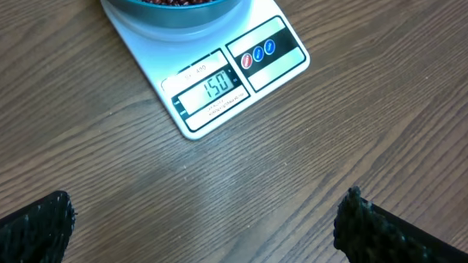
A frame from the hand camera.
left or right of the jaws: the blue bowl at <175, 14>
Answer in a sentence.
From the hand's current position, the blue bowl at <175, 14> is to the left.
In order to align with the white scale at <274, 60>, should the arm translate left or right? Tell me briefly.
The white scale at <274, 60> lies to the gripper's right.
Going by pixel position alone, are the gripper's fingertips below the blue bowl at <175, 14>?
Yes.
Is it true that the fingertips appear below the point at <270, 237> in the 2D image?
No.
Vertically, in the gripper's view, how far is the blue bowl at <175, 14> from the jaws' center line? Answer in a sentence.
For the arm to point straight at the blue bowl at <175, 14>, its up/down shift in the gripper's own frame is 4.6 centimeters up.
